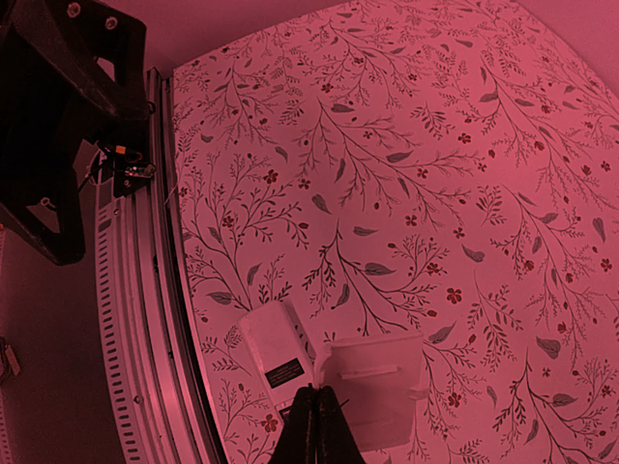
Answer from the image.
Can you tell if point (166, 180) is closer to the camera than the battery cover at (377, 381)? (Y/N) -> N
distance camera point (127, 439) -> Point (127, 439) sits 30.9 centimetres from the camera.
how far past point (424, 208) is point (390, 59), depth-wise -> The depth offset of point (390, 59) relative to point (424, 208) is 10.1 centimetres.
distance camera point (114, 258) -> Along the camera's viewing axis, point (114, 258) is 41.3 centimetres out.
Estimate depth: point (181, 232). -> From the viewpoint of this photo, point (181, 232) is 40.7 centimetres away.
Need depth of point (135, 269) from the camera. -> The camera is separated from point (135, 269) by 39.9 centimetres.
